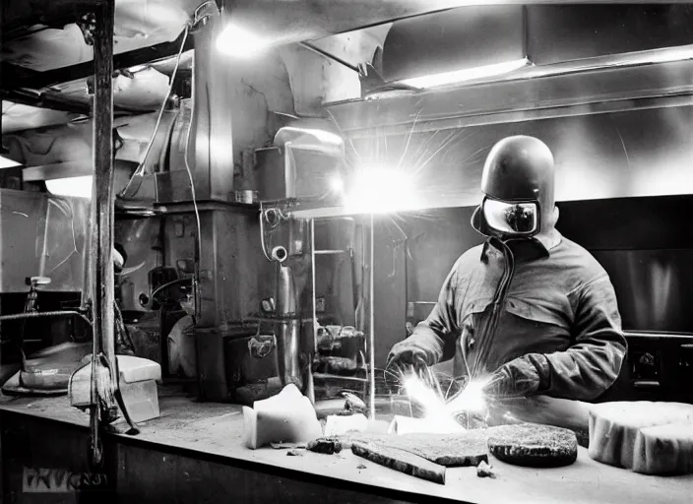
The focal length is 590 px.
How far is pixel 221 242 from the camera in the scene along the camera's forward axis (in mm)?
4172

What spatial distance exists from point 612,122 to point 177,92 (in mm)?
3256

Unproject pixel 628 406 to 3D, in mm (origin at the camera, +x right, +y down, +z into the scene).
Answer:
(1302, 711, 2705)

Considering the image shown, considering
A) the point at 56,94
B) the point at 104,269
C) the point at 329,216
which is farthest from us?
the point at 56,94

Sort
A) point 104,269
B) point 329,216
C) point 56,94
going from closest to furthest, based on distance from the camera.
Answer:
point 104,269 → point 329,216 → point 56,94

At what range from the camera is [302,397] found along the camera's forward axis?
10.3 ft

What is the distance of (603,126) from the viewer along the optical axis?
3.91m

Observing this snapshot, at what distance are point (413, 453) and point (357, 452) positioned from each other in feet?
0.88

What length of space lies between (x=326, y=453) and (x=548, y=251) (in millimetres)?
1686

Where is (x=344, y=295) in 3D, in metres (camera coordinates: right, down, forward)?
(-0.02, 0.35, 4.68)

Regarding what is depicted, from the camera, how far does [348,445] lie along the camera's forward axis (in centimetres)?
283

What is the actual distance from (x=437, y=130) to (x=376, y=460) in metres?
2.82

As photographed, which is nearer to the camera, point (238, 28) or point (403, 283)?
point (238, 28)

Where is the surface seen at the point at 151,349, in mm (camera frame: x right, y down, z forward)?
(-1559, 781, 4676)

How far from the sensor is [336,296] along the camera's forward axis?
468cm

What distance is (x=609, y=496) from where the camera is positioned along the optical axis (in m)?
2.17

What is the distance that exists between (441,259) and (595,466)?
2.08 meters

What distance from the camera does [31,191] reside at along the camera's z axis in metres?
6.03

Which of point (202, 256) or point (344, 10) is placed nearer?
point (344, 10)

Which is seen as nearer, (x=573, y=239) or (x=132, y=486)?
(x=132, y=486)

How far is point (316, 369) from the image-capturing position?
4.05 meters

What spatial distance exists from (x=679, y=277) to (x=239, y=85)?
325 centimetres

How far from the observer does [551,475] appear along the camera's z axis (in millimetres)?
2414
